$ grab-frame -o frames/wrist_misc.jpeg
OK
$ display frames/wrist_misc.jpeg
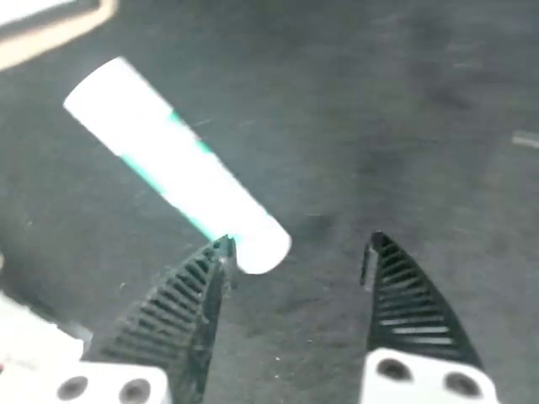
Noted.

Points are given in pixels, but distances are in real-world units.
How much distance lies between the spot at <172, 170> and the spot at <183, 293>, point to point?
5.3 cm

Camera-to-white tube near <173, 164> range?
14.0 cm

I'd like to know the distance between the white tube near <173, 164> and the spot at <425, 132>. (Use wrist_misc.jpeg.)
8.8 cm

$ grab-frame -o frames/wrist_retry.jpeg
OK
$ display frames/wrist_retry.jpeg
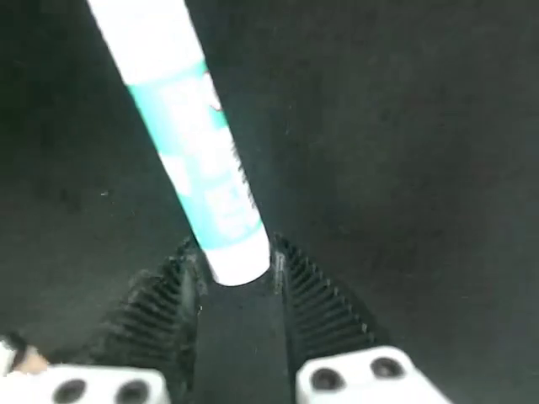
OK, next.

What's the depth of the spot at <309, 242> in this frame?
21.1 cm

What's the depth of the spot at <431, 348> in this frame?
24.4 cm

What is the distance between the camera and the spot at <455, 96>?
19.9 cm

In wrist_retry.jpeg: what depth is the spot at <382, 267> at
22.2 cm

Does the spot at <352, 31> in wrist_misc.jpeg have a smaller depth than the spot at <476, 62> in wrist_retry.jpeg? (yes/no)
yes

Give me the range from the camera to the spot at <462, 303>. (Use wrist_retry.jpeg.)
23.7 cm

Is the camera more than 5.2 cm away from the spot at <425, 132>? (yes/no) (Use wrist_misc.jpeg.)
yes

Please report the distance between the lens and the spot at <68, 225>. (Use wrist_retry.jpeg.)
19.0 cm

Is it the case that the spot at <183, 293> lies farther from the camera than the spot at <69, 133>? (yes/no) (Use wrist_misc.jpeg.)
no

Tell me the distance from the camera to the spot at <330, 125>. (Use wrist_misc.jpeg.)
12.9 cm

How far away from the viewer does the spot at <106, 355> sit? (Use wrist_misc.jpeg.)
8.3 cm

